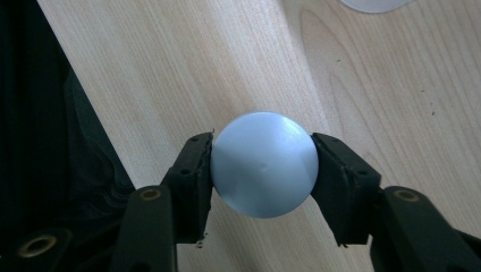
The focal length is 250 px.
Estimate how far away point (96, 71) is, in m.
0.143
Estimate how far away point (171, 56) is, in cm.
14.1
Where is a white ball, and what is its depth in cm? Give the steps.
Pixel: (264, 161)
Endpoints: (211, 164), (318, 164)
Size in pixels = 318 - 211 = 107 px
Real size ≈ 3.8 cm
Depth = focal length * real size / size in pixels = 250 * 3.8 / 107 = 8.9 cm
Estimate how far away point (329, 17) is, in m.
0.135
